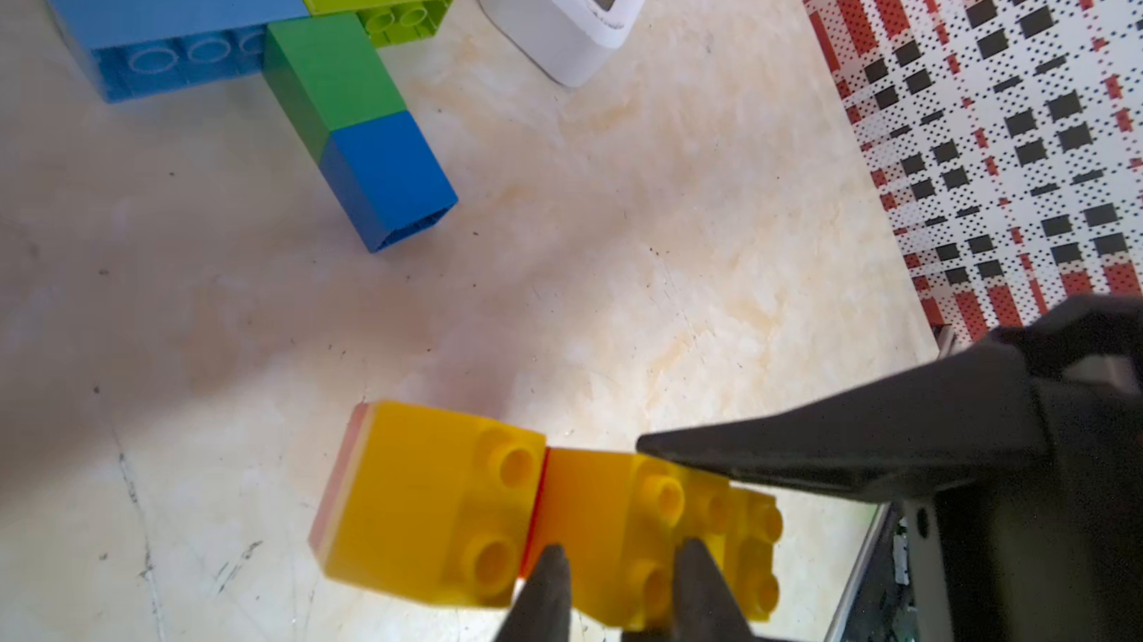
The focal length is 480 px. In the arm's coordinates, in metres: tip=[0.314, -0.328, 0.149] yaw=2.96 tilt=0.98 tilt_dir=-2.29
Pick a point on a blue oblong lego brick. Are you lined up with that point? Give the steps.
Blue oblong lego brick: pixel (164, 4)
Spot straight below the gripper: (611, 566)
Offset right in the image ≈ -0.108 m
Offset up in the image ≈ 0.147 m
Image right, in the arm's axes = (cos(yaw), sin(yaw)) = (cos(2.96), sin(2.96)) = (-0.984, 0.181)
Image up, in the arm's axes = (-sin(yaw), cos(yaw)) = (-0.181, -0.984)
Move = offset right · image right + offset up · image up = -0.108 · (-0.984, 0.181) + 0.147 · (-0.181, -0.984) = (0.080, -0.164) m
Goal = tip + move = (0.314, -0.328) + (0.080, -0.164) = (0.394, -0.492) m
Length of the move = √(0.080² + (-0.164)²) = 0.182 m
Lined up (within 0.02 m)? 0.182 ≥ 0.02, so no
